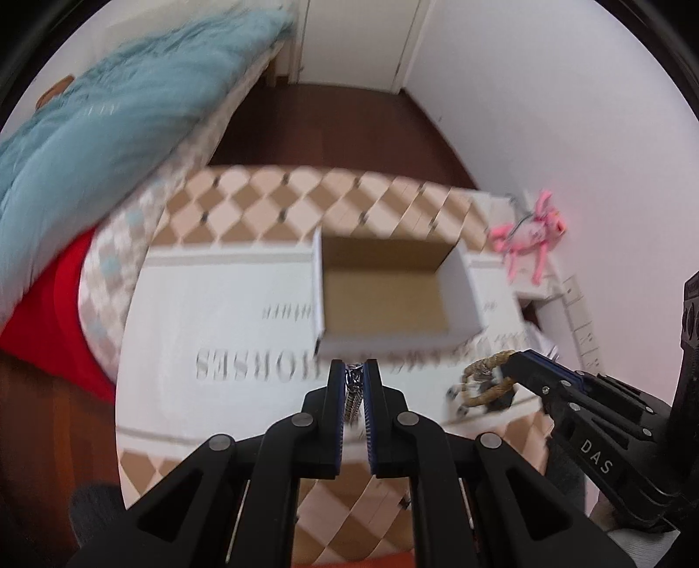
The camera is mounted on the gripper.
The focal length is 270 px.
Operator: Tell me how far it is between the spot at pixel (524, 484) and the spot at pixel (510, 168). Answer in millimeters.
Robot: 1231 millimeters
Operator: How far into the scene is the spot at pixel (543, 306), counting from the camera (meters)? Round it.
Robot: 0.82 meters
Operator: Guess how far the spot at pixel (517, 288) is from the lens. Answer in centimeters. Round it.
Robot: 73 centimeters
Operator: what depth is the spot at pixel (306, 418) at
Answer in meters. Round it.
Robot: 0.07 meters
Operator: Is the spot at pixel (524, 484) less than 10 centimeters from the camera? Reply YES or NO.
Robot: YES
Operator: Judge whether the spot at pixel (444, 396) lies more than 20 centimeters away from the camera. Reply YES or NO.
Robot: YES
